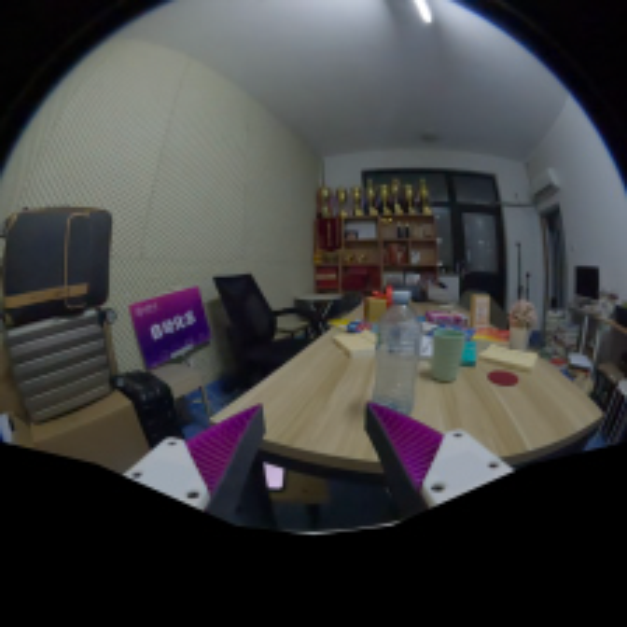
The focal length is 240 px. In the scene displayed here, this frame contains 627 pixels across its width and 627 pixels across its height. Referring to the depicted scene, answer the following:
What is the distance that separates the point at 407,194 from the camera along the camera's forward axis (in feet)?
10.437

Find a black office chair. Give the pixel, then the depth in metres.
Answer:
[258,314], 1.897 metres

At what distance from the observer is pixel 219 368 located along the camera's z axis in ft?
6.359

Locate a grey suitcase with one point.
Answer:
(57, 359)

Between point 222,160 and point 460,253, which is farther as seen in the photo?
point 460,253

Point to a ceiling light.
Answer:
[424, 12]

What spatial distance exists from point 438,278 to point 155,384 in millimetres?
3701

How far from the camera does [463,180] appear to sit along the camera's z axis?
3.027 meters

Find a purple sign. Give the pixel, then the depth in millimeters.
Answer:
[172, 326], 1437 millimeters

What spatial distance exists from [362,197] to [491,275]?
246.0cm

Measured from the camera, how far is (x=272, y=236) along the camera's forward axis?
2.607 meters

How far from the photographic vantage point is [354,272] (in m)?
3.571

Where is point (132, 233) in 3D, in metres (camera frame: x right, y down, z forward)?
(-1.090, -0.469, 1.097)

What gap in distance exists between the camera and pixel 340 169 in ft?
12.030

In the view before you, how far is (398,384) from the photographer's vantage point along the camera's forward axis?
0.355m

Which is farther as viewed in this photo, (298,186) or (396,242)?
(396,242)

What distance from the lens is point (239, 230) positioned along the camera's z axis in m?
2.076

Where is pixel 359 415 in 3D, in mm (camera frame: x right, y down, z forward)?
(78, 180, 395)

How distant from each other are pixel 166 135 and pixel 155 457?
1927 millimetres

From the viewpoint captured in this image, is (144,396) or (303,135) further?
(303,135)

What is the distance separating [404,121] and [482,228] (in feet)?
6.806
